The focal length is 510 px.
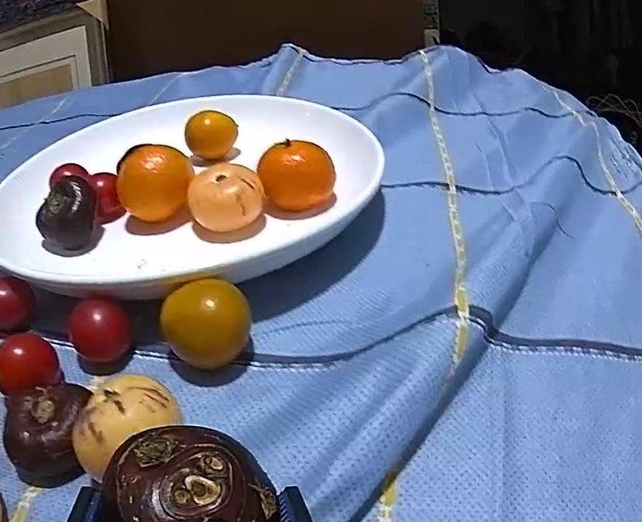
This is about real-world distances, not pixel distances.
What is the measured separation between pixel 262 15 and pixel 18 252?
1131mm

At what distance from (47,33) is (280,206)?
1.316 meters

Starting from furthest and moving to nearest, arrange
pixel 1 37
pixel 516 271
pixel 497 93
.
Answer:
pixel 1 37 → pixel 497 93 → pixel 516 271

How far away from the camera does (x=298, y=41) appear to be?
1.226 m

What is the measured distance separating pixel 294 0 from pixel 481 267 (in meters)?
1.171

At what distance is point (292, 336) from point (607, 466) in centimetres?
14.9

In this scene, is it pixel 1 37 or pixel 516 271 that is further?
pixel 1 37

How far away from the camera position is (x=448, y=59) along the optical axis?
0.548 metres

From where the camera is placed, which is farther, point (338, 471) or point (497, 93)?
point (497, 93)

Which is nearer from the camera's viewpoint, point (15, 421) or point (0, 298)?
point (15, 421)

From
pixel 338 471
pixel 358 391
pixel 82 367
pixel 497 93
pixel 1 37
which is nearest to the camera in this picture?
pixel 338 471

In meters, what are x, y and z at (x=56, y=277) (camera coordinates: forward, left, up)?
(0.202, 0.116, -0.004)

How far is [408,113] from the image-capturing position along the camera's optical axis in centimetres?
44.2

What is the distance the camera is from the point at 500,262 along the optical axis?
225 mm

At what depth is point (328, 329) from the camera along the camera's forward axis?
0.227 meters

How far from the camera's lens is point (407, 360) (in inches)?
7.04

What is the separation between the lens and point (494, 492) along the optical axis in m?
0.158

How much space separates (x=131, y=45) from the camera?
1240 mm

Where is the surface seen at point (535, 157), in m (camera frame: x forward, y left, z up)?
(0.370, -0.171, 0.087)

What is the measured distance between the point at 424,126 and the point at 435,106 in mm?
55

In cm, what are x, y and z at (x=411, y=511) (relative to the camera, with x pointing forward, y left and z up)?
(15.5, -3.4, -8.1)

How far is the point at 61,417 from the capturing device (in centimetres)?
16.0

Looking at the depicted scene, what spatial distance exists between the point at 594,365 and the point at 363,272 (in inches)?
4.92
